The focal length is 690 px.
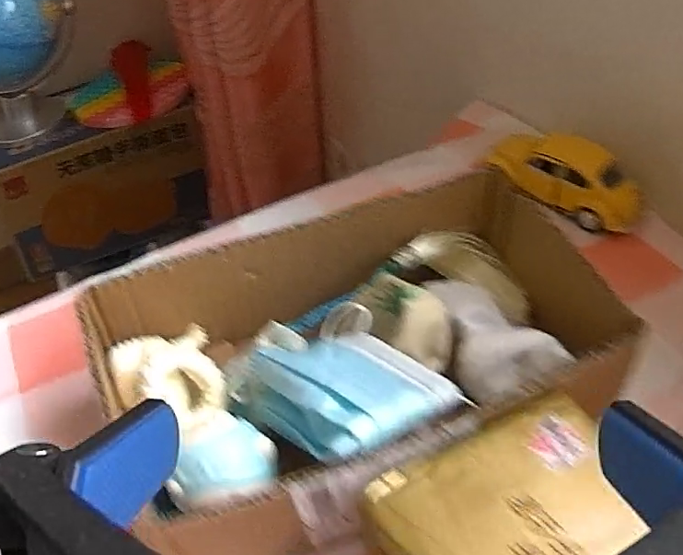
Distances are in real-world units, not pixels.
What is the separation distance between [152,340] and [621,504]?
213mm

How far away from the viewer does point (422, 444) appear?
0.248 meters

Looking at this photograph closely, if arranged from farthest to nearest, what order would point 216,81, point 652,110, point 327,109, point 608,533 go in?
1. point 327,109
2. point 216,81
3. point 652,110
4. point 608,533

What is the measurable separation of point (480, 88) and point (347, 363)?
379 mm

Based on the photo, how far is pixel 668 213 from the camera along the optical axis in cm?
42.2

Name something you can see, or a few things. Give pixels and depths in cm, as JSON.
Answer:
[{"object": "brown cardboard box", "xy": [361, 291], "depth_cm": 33.7}]

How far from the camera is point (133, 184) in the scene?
100.2 cm

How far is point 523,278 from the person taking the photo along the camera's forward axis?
362 mm

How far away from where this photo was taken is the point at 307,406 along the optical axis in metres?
0.253

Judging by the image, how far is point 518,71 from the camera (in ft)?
1.694

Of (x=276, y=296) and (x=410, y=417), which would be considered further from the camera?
(x=276, y=296)

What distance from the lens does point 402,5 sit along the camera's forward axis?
24.97 inches

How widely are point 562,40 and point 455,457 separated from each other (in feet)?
1.112

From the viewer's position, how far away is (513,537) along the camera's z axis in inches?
8.53

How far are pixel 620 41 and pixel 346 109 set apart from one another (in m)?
0.475

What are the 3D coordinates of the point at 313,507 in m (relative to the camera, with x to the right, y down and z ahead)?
(-0.011, 0.087, 0.249)

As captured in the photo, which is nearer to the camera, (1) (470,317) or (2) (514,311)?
(1) (470,317)

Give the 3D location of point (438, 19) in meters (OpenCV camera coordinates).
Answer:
(0.086, -0.234, 0.589)
